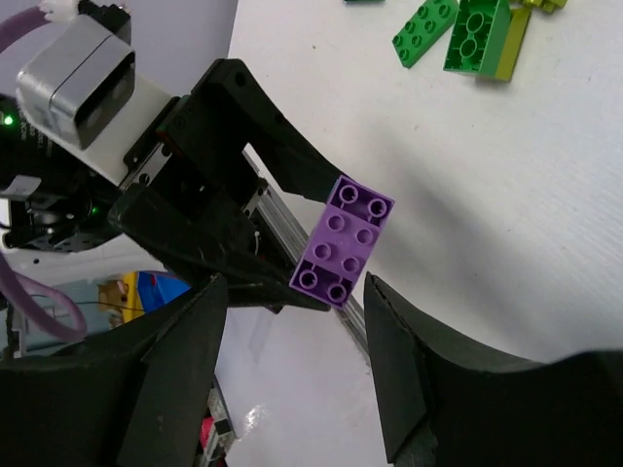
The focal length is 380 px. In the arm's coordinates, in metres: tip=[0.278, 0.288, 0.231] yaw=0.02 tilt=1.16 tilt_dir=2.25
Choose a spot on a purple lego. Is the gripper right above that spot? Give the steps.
Purple lego: pixel (341, 245)
Where the gripper would land: (545, 249)
Gap right in the image: about -0.027 m
Gap up in the image: about 0.010 m
Image right, in the arm's axes = (cos(yaw), sin(yaw)) = (cos(0.02), sin(0.02)) = (1.000, 0.020)
Image up, in the arm's axes = (-sin(yaw), cos(yaw)) = (-0.020, 1.000)
Move = gap right * image right + gap up * image up = -0.027 * (1.000, 0.020) + 0.010 * (-0.020, 1.000) = (-0.027, 0.009) m
New position = tip + move = (0.278, 0.288) + (-0.027, 0.009) = (0.251, 0.297) m
Distance to move = sqrt((-0.027)^2 + 0.009^2) = 0.028 m
Lined up (within 0.02 m)? 0.028 >= 0.02, so no
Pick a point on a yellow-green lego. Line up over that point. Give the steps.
Yellow-green lego: pixel (520, 15)
Where the gripper would land: (545, 249)
Gap right in the image: about -0.015 m
Gap up in the image: about 0.162 m
Image right, in the arm's axes = (cos(yaw), sin(yaw)) = (cos(0.02), sin(0.02)) = (1.000, 0.020)
Image up, in the arm's axes = (-sin(yaw), cos(yaw)) = (-0.020, 1.000)
Move = gap right * image right + gap up * image up = -0.015 * (1.000, 0.020) + 0.162 * (-0.020, 1.000) = (-0.018, 0.162) m
New position = tip + move = (0.278, 0.288) + (-0.018, 0.162) = (0.260, 0.450) m
Distance to move = sqrt((-0.018)^2 + 0.162^2) = 0.163 m
Lined up before the move (within 0.02 m)? 0.163 >= 0.02, so no
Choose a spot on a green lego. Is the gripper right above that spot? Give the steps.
Green lego: pixel (483, 19)
Where the gripper would land: (545, 249)
Gap right in the image: about -0.026 m
Gap up in the image: about 0.156 m
Image right, in the arm's axes = (cos(yaw), sin(yaw)) = (cos(0.02), sin(0.02)) = (1.000, 0.020)
Image up, in the arm's axes = (-sin(yaw), cos(yaw)) = (-0.020, 1.000)
Move = gap right * image right + gap up * image up = -0.026 * (1.000, 0.020) + 0.156 * (-0.020, 1.000) = (-0.029, 0.155) m
New position = tip + move = (0.278, 0.288) + (-0.029, 0.155) = (0.249, 0.443) m
Distance to move = sqrt((-0.029)^2 + 0.155^2) = 0.158 m
Lined up (within 0.02 m)? 0.158 >= 0.02, so no
